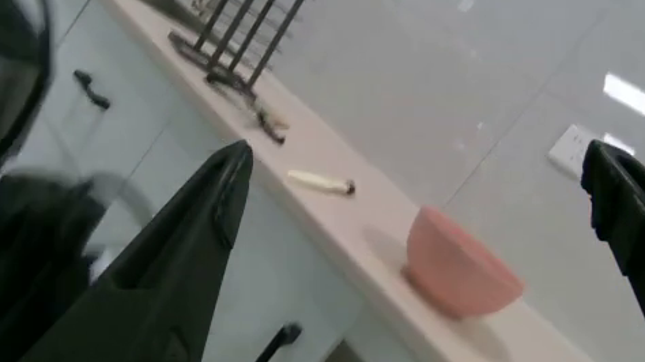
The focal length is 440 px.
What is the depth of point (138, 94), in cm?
69.0
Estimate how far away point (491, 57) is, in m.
1.075
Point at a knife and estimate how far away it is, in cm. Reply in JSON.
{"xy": [319, 181], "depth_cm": 54.9}
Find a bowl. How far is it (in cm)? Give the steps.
Location: (460, 272)
Edges: (409, 231), (497, 312)
Size in pixels = √((497 - 409)² + (312 - 231)²) = 120 px
Actual size ≈ 12.4 cm
Depth = focal length × actual size / size in pixels = 440 × 12.4 / 120 = 45.5 cm
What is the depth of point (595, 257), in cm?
87.3
